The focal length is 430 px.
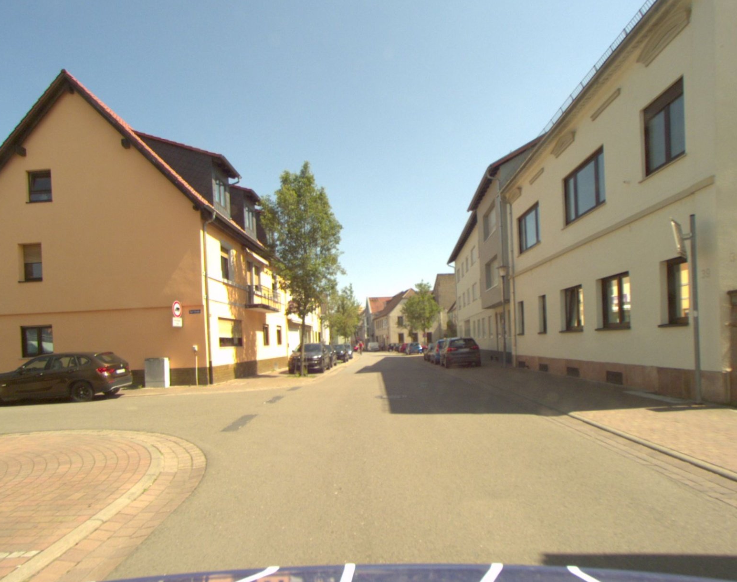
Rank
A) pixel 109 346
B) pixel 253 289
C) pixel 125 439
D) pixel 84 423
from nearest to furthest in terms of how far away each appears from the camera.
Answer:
pixel 125 439
pixel 84 423
pixel 109 346
pixel 253 289

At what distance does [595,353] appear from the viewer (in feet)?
42.8

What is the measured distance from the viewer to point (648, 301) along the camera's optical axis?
34.7ft

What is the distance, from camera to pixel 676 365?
31.4ft

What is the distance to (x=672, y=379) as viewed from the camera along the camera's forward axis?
952cm

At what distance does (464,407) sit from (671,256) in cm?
625

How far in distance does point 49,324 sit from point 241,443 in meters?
13.6

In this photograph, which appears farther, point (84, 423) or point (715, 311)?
point (84, 423)

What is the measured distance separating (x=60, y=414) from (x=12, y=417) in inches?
53.9

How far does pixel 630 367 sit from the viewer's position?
11321 millimetres

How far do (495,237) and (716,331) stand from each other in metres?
14.8

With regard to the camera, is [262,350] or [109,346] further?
[262,350]

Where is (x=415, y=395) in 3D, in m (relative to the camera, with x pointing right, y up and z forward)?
(0.93, -2.20, 8.91)

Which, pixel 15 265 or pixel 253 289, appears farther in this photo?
pixel 253 289

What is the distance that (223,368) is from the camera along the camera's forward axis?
17.0 metres

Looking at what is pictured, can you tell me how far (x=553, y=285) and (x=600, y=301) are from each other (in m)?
3.18

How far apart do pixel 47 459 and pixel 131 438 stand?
1.62 m

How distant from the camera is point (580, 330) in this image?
46.0ft

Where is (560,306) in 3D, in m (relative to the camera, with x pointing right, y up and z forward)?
(6.60, -0.64, 15.51)

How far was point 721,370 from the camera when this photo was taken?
8.30 metres

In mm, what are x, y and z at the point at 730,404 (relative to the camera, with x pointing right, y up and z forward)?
(5396, -1740, 6604)

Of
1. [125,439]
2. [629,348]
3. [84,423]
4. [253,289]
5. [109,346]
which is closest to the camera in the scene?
[125,439]

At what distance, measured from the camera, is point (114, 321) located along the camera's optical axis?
15.8m
